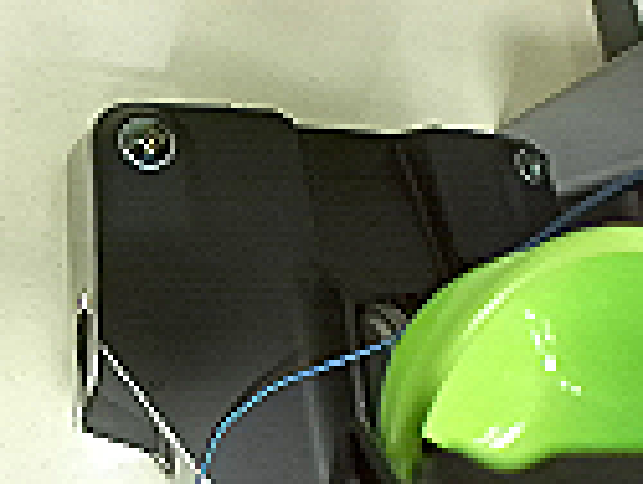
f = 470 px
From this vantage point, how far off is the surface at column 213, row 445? 0.397 m
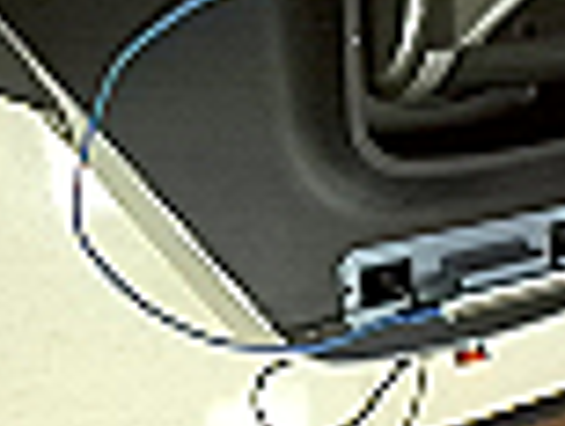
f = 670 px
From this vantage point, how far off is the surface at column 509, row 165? 0.463 m
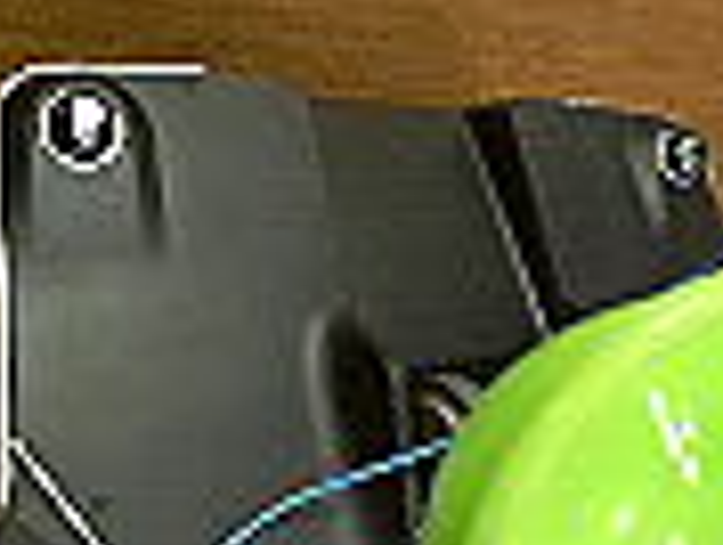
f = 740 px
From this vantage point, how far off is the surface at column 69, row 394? 0.418 m
